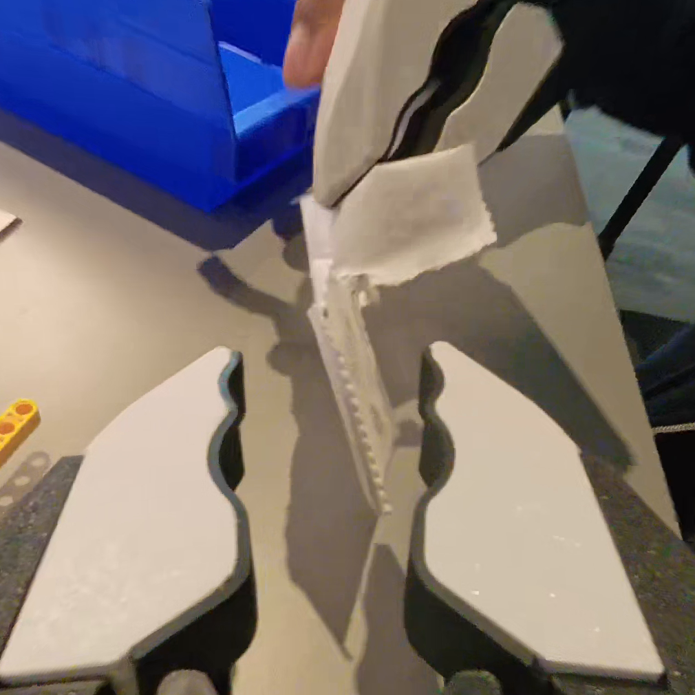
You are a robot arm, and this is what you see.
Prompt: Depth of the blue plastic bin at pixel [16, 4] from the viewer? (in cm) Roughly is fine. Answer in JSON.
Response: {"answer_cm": 27}

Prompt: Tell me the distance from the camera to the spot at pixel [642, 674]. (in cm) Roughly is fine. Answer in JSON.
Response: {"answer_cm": 6}

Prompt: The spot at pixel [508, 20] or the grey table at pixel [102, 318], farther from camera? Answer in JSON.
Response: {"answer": "grey table at pixel [102, 318]"}

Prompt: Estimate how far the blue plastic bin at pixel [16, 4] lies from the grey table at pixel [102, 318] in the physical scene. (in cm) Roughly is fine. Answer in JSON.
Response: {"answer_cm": 16}

